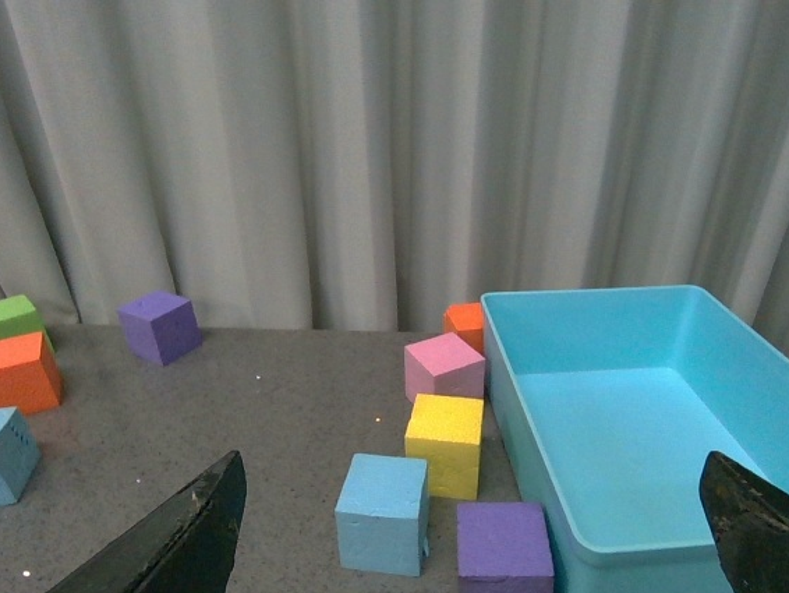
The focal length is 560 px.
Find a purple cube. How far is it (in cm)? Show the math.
Pixel: (506, 565)
Endpoints: (459, 568), (552, 568)
Apparent size = 552 - 459 = 93 px
Physical size ~ 5.6 cm
Depth = focal length * physical size / apparent size = 560 * 5.6 / 93 = 33.7 cm
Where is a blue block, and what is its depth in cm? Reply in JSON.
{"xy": [384, 515], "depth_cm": 37.6}
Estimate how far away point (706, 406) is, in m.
0.563
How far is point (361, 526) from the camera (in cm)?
38.3
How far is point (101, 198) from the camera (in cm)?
62.3
